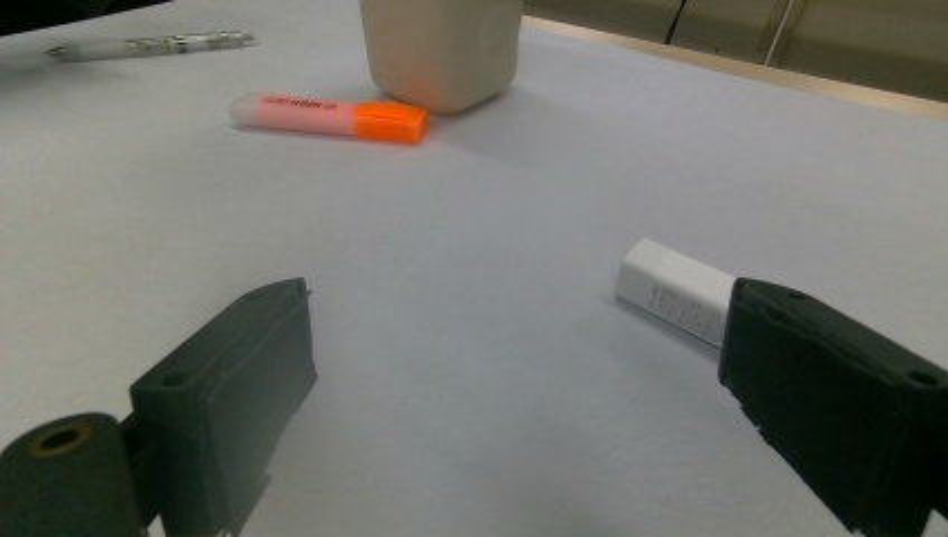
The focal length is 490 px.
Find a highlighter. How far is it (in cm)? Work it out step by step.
Position in the image: (329, 115)
Edge pixels: (231, 107), (427, 125)
Apparent size = sqrt((427 - 231)^2 + (125 - 107)^2) = 197 px
True size ≈ 12.1 cm
Distance = focal length * true size / apparent size = 490 * 12.1 / 197 = 30.1 cm
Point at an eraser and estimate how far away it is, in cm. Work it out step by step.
Position in the image: (676, 289)
Edge pixels: (664, 319), (691, 258)
Apparent size = sqrt((691 - 664)^2 + (319 - 258)^2) = 67 px
True size ≈ 2.5 cm
Distance = focal length * true size / apparent size = 490 * 2.5 / 67 = 18.3 cm
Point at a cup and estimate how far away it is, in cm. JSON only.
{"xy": [443, 52], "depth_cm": 27.6}
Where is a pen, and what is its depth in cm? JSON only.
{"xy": [146, 45], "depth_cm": 38.0}
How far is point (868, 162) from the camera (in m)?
0.273
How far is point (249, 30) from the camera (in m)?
0.431
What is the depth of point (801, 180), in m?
0.259
